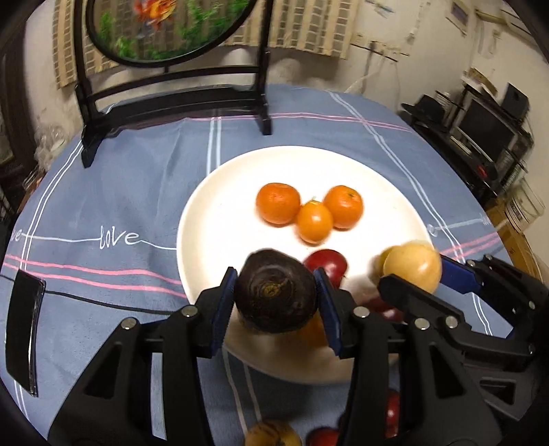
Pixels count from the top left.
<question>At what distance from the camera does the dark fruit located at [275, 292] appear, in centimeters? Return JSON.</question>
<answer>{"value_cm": 9.8}</answer>
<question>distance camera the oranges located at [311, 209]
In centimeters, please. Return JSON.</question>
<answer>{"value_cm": 18.7}</answer>
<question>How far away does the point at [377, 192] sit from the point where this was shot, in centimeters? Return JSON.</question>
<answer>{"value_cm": 24.1}</answer>
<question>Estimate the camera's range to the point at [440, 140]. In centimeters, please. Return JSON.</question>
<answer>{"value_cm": 81.6}</answer>
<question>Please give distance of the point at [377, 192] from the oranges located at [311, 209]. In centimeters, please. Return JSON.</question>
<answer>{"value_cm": 11.3}</answer>
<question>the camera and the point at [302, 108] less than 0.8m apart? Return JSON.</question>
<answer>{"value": true}</answer>
